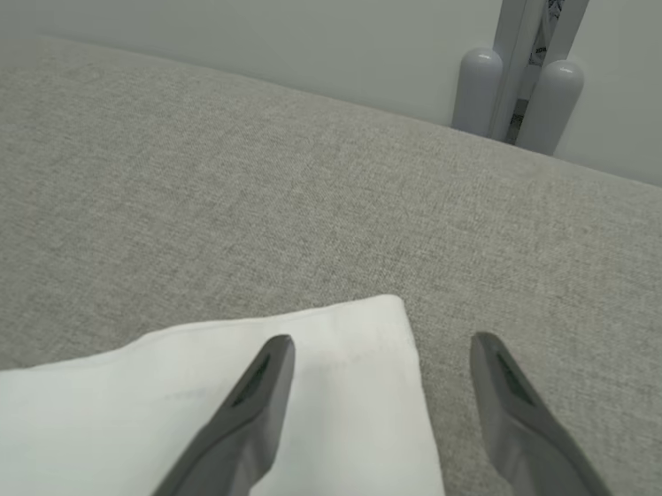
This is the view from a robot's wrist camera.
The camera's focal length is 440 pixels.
Input: Which of the spot at pixel column 96, row 128 and the spot at pixel column 584, row 183 is the camera farther from?
Output: The spot at pixel column 96, row 128.
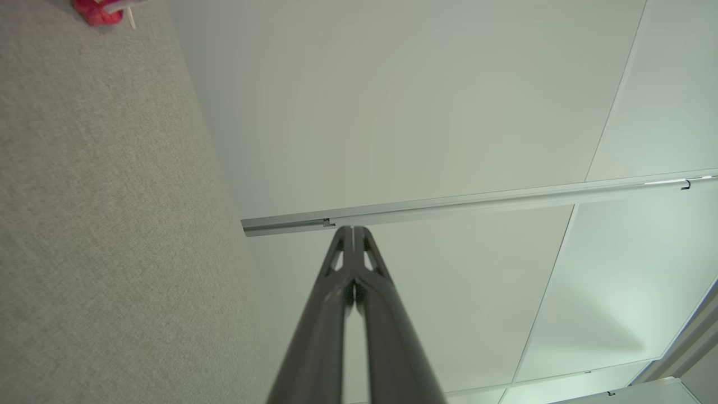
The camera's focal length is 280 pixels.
Input: Which of the spot at pixel column 396, row 230 and the spot at pixel column 142, row 277 is the camera farther from?
Output: The spot at pixel column 396, row 230.
